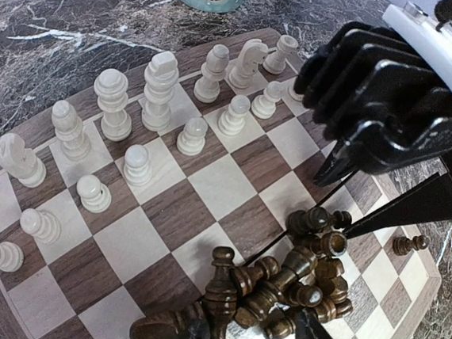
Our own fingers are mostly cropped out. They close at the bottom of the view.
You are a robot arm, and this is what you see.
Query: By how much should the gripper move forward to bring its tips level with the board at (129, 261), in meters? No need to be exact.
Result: about 0.04 m
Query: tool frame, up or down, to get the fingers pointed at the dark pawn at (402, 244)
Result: down
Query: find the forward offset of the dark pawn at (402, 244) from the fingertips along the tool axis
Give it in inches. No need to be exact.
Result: about 3 in
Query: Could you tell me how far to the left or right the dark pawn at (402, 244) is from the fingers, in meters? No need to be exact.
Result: right by 0.12 m
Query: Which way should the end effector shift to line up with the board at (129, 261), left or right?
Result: left
